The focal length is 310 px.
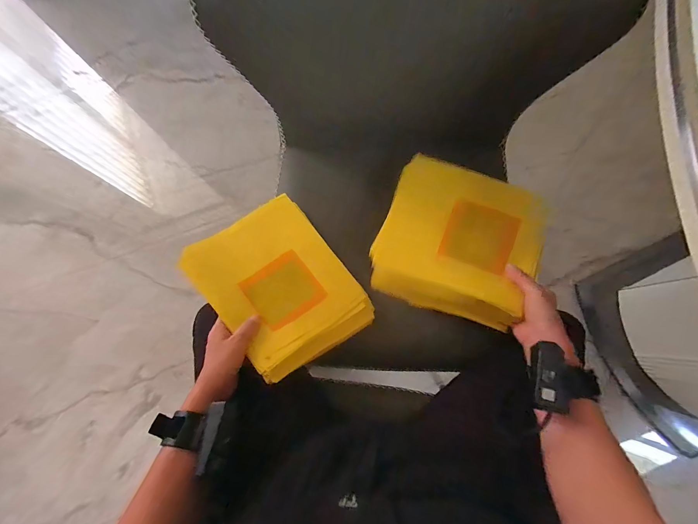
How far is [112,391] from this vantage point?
94.0 cm

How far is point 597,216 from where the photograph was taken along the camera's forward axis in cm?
104.7

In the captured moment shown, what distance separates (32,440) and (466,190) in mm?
1367

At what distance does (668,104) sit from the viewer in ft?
0.898

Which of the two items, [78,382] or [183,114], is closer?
[78,382]

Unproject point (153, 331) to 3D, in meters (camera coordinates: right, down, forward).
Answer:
(-0.635, 0.225, 0.989)

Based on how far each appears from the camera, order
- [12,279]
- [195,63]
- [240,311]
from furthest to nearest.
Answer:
[195,63] > [12,279] > [240,311]

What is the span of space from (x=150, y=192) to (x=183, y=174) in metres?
0.124

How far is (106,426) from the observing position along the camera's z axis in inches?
36.90

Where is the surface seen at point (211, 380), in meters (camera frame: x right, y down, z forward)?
(-0.171, 0.146, 0.378)

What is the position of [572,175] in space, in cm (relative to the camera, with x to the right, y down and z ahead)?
(80.0, -31.0, 109.2)

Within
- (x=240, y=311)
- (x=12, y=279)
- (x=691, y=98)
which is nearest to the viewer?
(x=691, y=98)

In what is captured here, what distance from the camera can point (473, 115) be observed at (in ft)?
1.802

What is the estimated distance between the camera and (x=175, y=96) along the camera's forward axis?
114.9 cm

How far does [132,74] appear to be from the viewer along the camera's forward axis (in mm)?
1228

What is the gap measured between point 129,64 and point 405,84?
1.352 metres

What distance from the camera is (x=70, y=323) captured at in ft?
3.115

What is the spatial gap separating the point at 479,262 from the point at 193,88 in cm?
120.1

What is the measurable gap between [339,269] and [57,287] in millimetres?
1131

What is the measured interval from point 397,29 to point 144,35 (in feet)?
5.177

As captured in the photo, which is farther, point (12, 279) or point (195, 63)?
point (195, 63)

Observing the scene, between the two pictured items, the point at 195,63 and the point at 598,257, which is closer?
the point at 598,257

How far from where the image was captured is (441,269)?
1.629 ft
